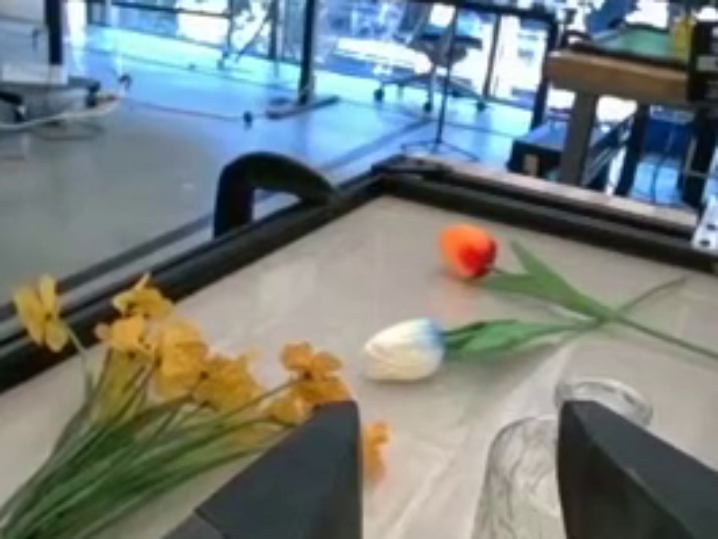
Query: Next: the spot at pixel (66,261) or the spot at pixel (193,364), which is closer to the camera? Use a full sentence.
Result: When the spot at pixel (66,261) and the spot at pixel (193,364) are compared by distance to the camera, the closer is the spot at pixel (193,364).
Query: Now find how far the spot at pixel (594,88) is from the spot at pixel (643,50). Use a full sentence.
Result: The actual distance between the spot at pixel (643,50) and the spot at pixel (594,88) is close to 0.22 m.
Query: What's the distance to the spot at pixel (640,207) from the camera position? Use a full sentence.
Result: From the lens, the spot at pixel (640,207) is about 0.87 m away.
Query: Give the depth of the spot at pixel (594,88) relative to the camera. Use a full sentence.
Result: The spot at pixel (594,88) has a depth from the camera of 1.94 m.
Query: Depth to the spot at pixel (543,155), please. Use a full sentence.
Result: The spot at pixel (543,155) is at a depth of 2.66 m.
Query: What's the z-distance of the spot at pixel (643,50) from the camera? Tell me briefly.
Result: The depth of the spot at pixel (643,50) is 2.05 m.
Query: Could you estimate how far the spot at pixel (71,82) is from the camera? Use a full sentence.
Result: The spot at pixel (71,82) has a depth from the camera of 4.01 m.
